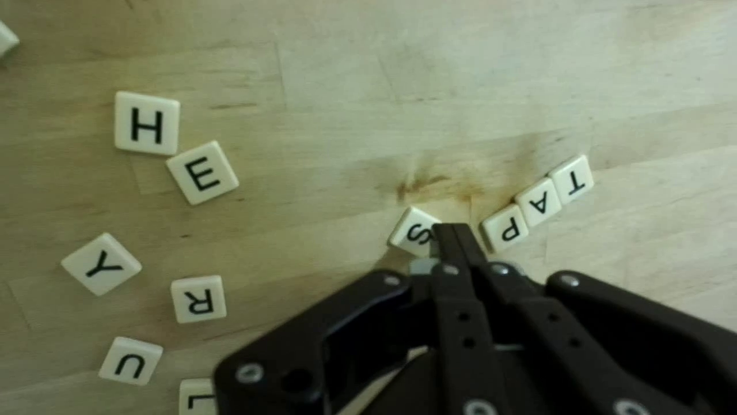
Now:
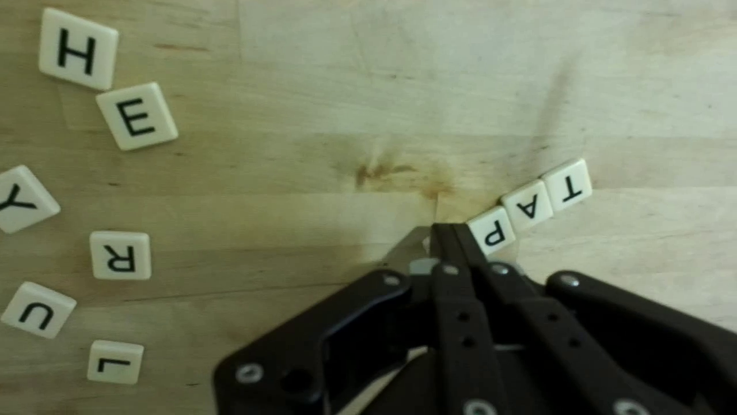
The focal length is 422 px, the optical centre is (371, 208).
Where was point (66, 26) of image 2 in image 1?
[136, 105]
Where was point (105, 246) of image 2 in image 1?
[185, 293]
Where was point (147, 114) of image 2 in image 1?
[212, 169]
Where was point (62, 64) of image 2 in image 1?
[135, 139]
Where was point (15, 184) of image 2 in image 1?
[102, 250]
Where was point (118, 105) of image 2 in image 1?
[186, 165]
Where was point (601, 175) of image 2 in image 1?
[612, 155]
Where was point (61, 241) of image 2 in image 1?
[144, 295]
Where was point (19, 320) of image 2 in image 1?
[115, 373]
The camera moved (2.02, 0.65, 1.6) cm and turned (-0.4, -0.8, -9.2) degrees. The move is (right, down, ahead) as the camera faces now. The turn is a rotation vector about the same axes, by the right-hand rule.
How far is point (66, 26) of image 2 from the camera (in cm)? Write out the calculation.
Same point in image 1: (136, 105)
Lens distortion: small
Without the rotation = (136, 105) rotated by (0.4, 0.8, 9.2) degrees = (163, 67)
Parallax in x = 163 - 66 = 97 px
Pixels from centre = 163 - 371 = -208 px
Depth = (focal length * move right - pixels from centre * move ahead) / parallax = (422 * 2.02 - (-208) * 1.6) / 97 = (852.44 - (-332.8)) / 97 = 1185.24 / 97 = 12.2 cm
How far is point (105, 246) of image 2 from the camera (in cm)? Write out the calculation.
Same point in image 1: (185, 293)
Lens distortion: small
Without the rotation = (185, 293) rotated by (0.4, 0.8, 9.2) degrees = (181, 259)
Parallax in x = 181 - 105 = 76 px
Pixels from centre = 181 - 371 = -190 px
Depth = (focal length * move right - pixels from centre * move ahead) / parallax = (422 * 2.02 - (-190) * 1.6) / 76 = (852.44 - (-304)) / 76 = 1156.44 / 76 = 15.2 cm
